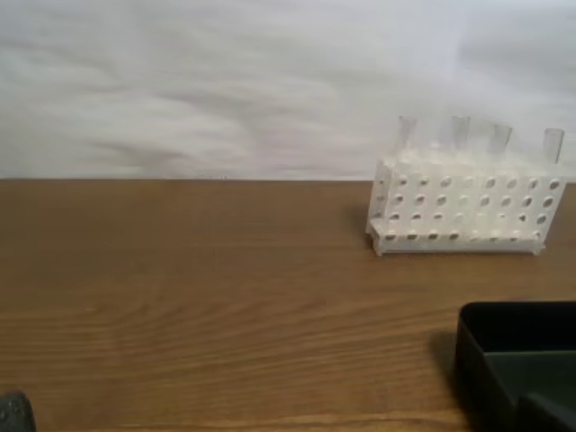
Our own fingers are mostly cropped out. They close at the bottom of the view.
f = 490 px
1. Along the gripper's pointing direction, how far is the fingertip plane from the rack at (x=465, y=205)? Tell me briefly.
Still 0.366 m.
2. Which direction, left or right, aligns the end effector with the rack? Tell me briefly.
Right, no doubt.
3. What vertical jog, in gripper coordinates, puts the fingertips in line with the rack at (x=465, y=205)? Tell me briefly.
It's 0.098 m down.
